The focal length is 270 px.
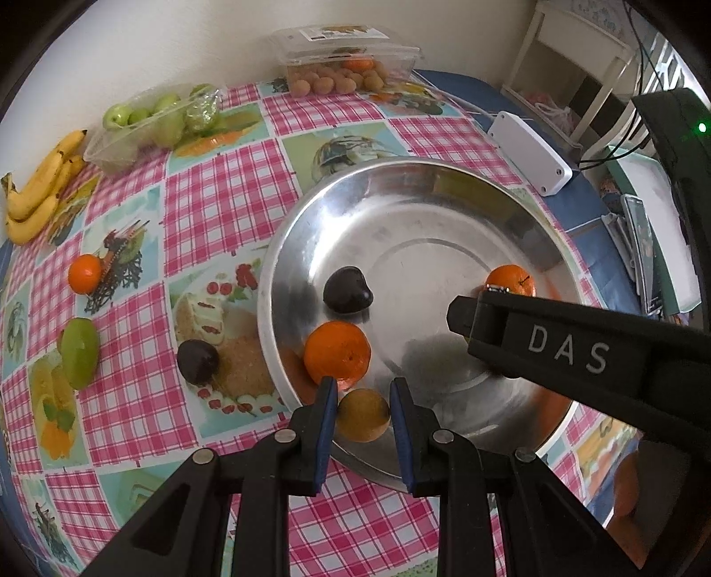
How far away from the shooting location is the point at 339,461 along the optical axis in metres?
0.116

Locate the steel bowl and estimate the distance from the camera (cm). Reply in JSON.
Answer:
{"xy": [445, 177], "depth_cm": 19.5}

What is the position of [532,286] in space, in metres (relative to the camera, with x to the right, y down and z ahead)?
(0.116, -0.017, 0.158)

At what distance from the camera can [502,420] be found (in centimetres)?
15.8

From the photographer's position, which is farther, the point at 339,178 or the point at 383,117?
the point at 383,117

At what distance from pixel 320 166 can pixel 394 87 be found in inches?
9.01

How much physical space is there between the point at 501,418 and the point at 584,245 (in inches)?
9.19

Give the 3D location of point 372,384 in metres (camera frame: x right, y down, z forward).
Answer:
(0.007, 0.044, 0.161)

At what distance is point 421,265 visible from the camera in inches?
7.61

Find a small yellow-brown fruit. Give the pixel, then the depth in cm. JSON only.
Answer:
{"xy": [363, 415], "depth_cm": 10.8}

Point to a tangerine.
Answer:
(85,273)

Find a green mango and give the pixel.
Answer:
[80, 353]

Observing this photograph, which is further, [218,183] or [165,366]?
[218,183]

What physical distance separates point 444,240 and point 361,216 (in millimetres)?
67

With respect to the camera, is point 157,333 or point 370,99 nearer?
point 157,333

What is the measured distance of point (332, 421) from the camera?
0.095 meters

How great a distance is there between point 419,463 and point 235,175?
25.3cm

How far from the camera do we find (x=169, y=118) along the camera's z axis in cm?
17.8

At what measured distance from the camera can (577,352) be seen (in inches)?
1.66

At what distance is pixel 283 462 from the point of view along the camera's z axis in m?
0.066

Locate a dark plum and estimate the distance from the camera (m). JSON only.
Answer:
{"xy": [347, 290], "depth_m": 0.158}

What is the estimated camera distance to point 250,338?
0.164 metres
